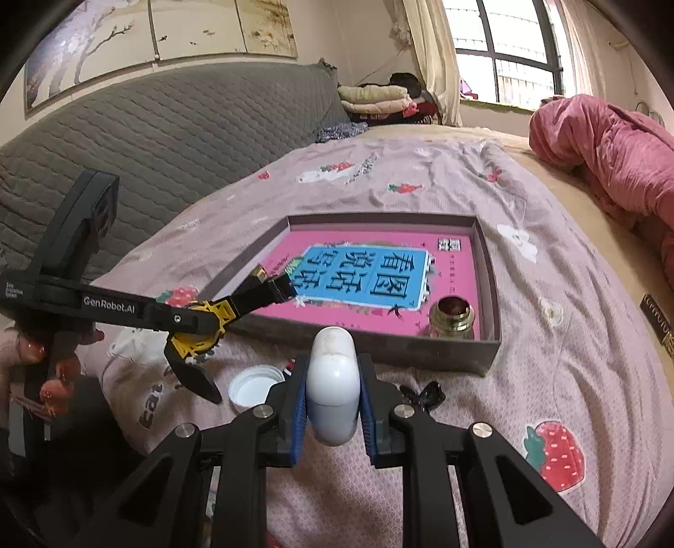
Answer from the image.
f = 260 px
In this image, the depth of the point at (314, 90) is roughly 1234 millimetres.
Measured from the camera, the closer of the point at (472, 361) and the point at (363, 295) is the point at (472, 361).
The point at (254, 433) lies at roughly 66 millimetres from the camera.
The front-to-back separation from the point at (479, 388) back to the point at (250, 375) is 59 millimetres.
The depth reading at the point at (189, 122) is 643 millimetres.
